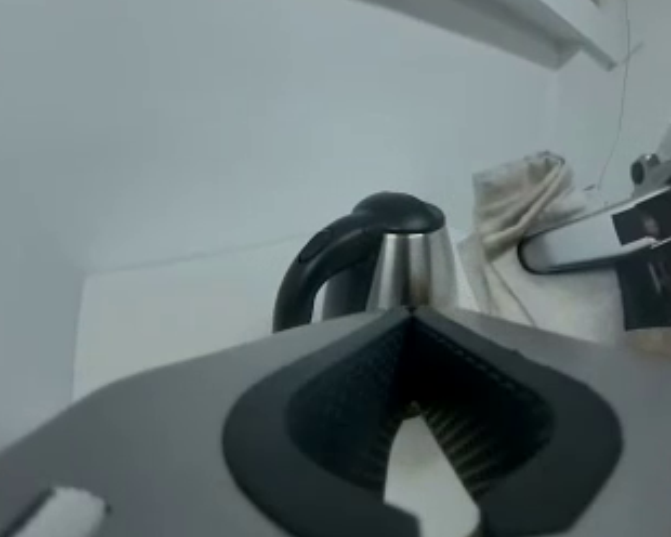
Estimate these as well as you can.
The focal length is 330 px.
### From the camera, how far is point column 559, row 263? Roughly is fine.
160 millimetres

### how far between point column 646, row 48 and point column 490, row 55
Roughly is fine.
1289 millimetres

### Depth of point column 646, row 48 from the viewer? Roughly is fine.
973 millimetres

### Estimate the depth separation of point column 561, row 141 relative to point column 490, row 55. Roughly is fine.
425 millimetres

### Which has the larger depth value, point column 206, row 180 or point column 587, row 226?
Point column 206, row 180

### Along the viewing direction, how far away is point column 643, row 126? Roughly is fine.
1163 millimetres

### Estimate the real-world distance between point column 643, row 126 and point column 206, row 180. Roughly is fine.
2066 millimetres

